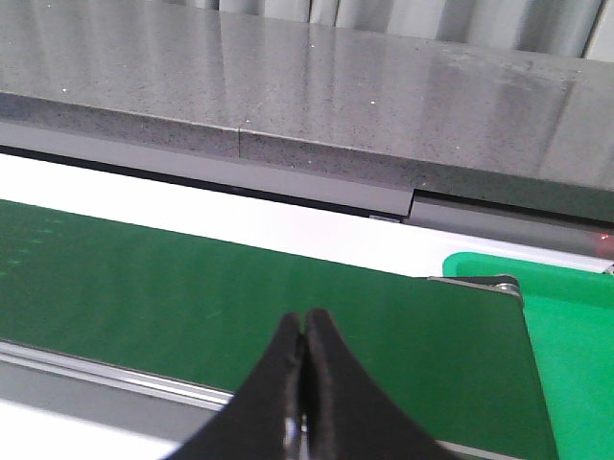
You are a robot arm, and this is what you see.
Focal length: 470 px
Give me the range from the camera to pixel (58, 253). Tell me briefly.
Answer:
Measured from the camera, pixel (58, 253) is 398 millimeters away.
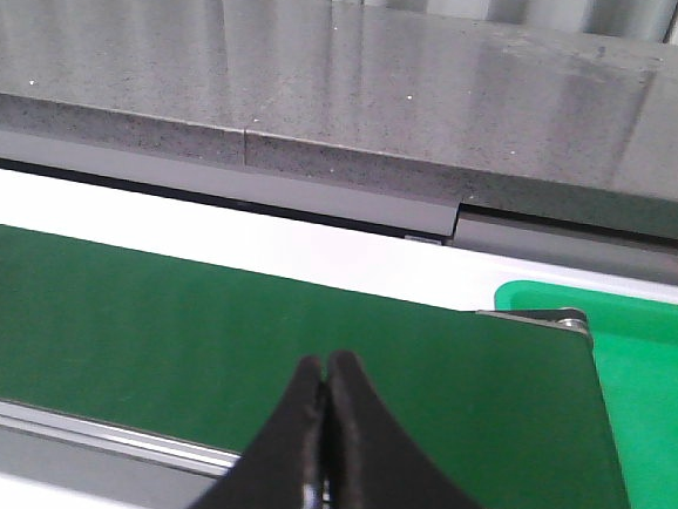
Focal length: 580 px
Give me the range from the camera to pixel (388, 318). Tell me briefly.
Answer:
Measured from the camera, pixel (388, 318) is 400 millimeters away.
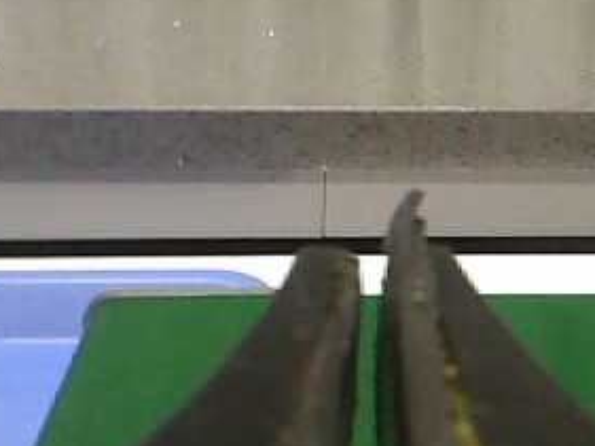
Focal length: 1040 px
Give me the range from the camera to pixel (53, 212). Tell me briefly.
Answer:
Measured from the camera, pixel (53, 212) is 639 millimeters away.
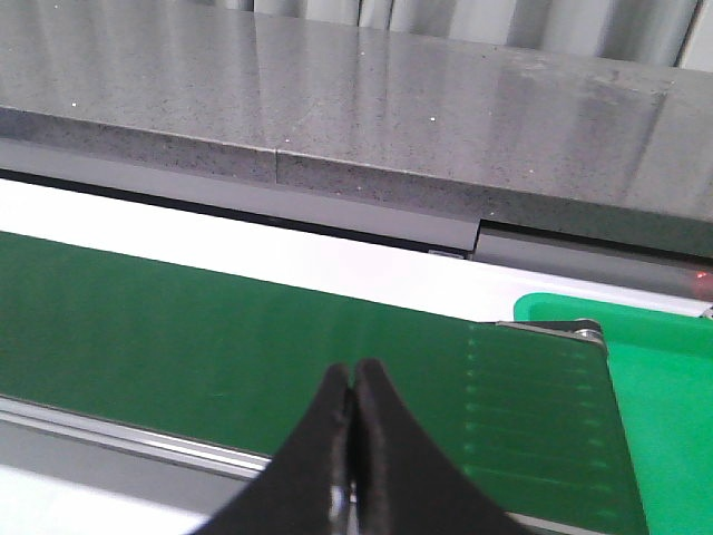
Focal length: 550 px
Give me the range from the camera to pixel (210, 317). Tell me briefly.
Answer:
Measured from the camera, pixel (210, 317) is 390 millimeters away.
